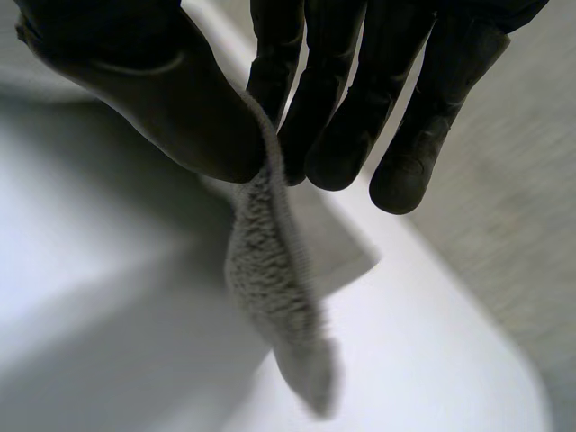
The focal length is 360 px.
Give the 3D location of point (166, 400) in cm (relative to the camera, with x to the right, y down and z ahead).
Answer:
(-8.3, 13.2, 24.7)

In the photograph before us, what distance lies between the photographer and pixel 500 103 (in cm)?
54.1

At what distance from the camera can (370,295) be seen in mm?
452

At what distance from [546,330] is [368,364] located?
1.283 feet

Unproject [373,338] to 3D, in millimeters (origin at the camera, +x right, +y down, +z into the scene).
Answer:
(104, 147, 412)

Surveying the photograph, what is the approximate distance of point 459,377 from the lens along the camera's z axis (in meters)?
0.462

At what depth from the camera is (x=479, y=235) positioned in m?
0.597

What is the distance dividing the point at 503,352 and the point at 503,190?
26.1 cm

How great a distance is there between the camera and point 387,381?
38.6cm

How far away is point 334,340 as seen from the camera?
374 mm

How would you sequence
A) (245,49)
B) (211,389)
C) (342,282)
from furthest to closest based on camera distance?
(245,49)
(342,282)
(211,389)

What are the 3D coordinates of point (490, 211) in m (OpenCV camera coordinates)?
(0.340, -0.002, 0.581)

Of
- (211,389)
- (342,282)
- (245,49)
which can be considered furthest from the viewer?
(245,49)

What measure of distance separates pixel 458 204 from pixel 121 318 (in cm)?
54.8

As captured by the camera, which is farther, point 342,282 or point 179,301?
point 342,282

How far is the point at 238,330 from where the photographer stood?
31.0 cm

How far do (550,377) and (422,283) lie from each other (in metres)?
0.289

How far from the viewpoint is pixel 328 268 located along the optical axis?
430 millimetres

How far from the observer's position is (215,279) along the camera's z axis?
32.4cm

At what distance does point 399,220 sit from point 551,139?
250 mm

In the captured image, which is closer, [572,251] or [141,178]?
[141,178]

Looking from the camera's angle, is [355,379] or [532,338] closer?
[355,379]

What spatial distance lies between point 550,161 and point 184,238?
53.7 cm
